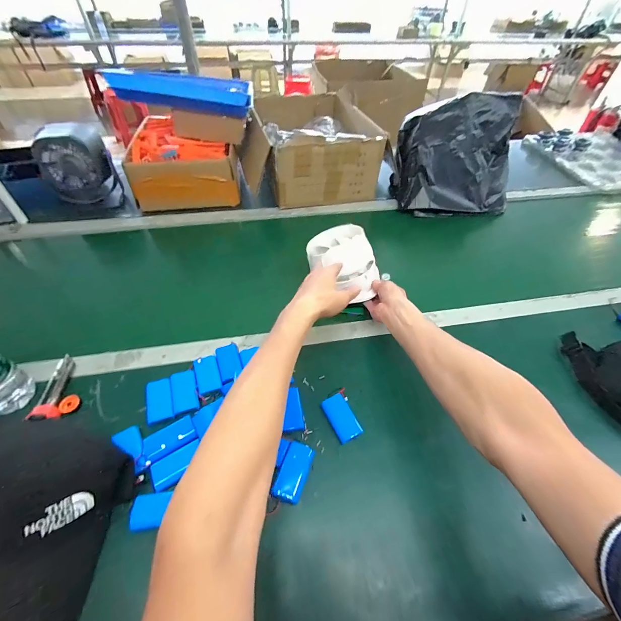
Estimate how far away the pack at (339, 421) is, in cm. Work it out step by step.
Endpoints: (330, 396), (353, 438)
Physical size ≈ 7.3 cm
Size in pixels = √((353 - 330)² + (438 - 396)²) = 48 px
Focal length ≈ 300 px
Depth = focal length × physical size / size in pixels = 300 × 7.3 / 48 = 45.6 cm
